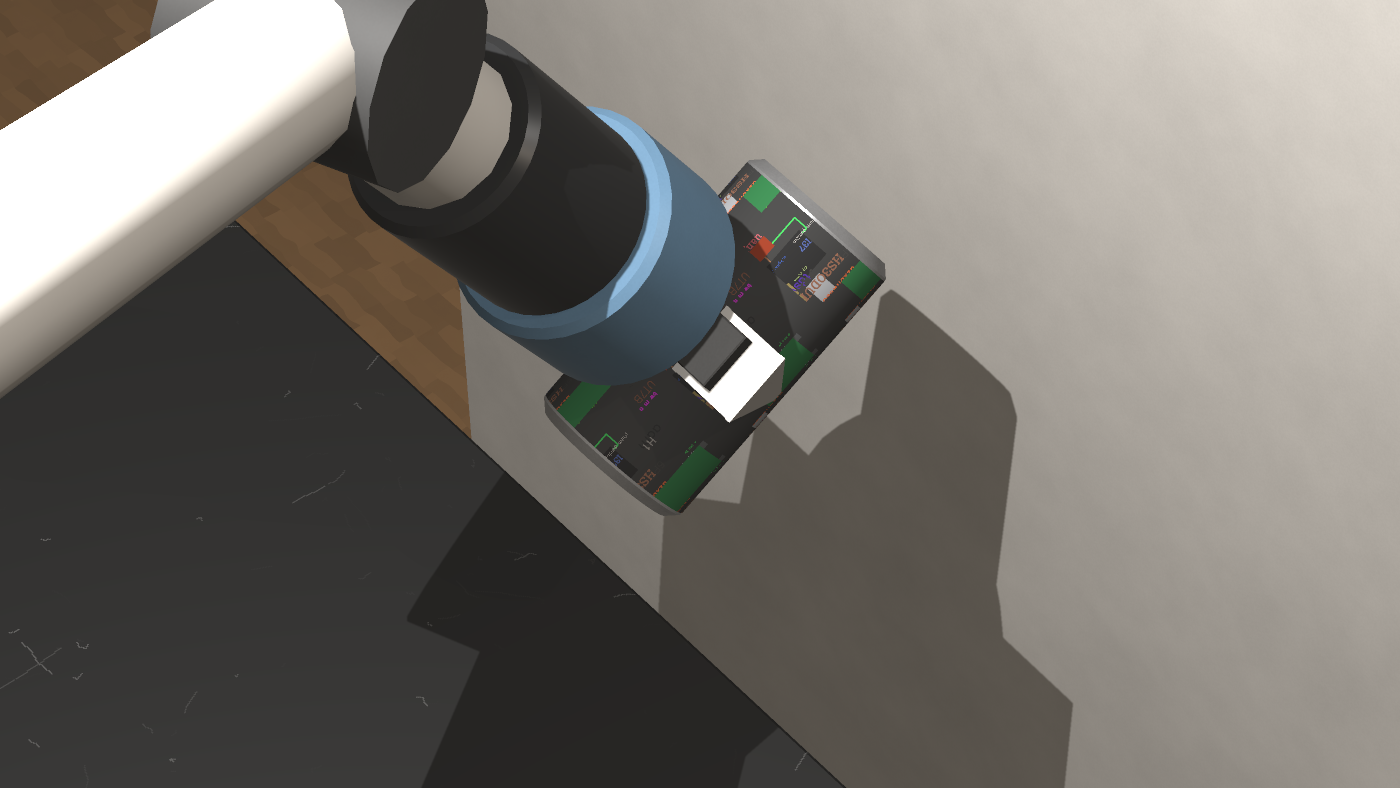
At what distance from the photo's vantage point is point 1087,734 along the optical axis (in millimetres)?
1425

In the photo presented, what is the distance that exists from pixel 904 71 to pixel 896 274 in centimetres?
10.9

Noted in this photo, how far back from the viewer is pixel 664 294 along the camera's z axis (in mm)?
1112

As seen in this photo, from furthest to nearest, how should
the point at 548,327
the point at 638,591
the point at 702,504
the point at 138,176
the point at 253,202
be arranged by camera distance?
the point at 638,591 > the point at 702,504 > the point at 548,327 > the point at 253,202 > the point at 138,176

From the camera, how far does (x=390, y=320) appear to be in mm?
2534

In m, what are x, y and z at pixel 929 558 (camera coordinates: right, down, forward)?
(0.100, 0.071, 1.458)

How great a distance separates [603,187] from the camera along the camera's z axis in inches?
42.33

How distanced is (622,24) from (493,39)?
39.0cm

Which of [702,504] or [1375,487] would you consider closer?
[1375,487]

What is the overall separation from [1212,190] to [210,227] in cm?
42.5

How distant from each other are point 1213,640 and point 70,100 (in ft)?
2.005

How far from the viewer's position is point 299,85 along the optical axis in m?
0.916

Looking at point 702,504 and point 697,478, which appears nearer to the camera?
point 697,478

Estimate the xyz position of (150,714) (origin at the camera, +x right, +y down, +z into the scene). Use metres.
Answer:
(-0.217, 0.126, 1.325)

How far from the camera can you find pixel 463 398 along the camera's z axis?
97.62 inches

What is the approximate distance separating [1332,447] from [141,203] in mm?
513

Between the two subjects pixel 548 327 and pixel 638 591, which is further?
pixel 638 591

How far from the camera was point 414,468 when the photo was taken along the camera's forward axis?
4.636 ft

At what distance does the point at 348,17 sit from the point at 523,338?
18.8 cm

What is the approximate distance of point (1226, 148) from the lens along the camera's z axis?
1149mm

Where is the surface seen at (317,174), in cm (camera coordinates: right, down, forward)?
(-30.1, -17.3, 264.3)

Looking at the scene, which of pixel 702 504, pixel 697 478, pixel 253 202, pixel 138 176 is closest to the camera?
pixel 138 176

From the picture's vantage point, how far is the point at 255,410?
143.6 cm
